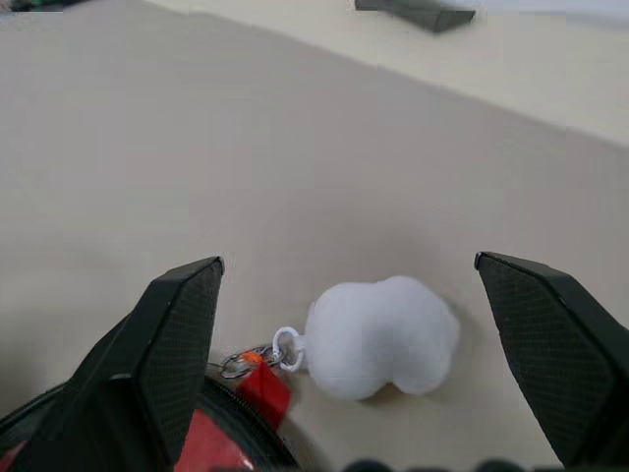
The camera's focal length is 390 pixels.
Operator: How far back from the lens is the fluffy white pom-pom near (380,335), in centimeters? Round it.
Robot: 16 centimeters
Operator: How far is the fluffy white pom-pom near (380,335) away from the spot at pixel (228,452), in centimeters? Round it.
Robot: 8 centimeters
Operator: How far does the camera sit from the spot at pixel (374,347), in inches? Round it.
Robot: 6 inches
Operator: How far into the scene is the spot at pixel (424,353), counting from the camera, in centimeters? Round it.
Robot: 16 centimeters
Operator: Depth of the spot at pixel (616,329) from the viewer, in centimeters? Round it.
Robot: 7 centimeters
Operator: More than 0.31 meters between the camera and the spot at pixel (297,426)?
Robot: Nope
